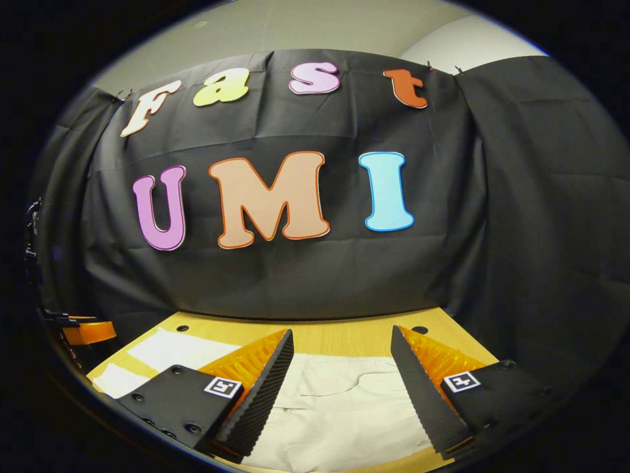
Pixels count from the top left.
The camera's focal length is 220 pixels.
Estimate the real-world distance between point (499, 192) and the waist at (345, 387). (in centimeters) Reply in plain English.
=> Just about 80.2 centimeters.
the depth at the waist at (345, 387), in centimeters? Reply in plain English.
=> Somewhere near 32.7 centimeters.
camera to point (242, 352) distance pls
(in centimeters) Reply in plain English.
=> I'd estimate 10.7 centimeters.
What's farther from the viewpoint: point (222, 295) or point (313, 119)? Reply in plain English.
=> It's point (222, 295).
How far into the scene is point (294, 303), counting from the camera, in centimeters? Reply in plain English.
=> I'd say 60.8 centimeters.
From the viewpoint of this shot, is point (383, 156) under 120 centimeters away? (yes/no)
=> yes
